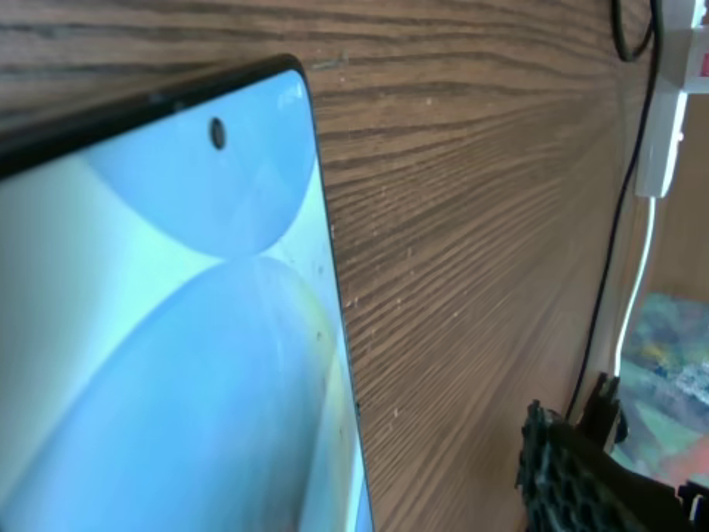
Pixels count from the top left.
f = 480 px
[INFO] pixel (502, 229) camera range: 19 centimeters.
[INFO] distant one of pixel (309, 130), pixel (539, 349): Pixel (539, 349).
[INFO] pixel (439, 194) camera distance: 14 centimeters.
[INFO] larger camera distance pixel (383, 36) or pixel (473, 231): Pixel (473, 231).
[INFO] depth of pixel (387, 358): 14 centimeters.
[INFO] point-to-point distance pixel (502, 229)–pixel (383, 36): 11 centimeters.
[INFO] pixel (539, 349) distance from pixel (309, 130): 23 centimeters.
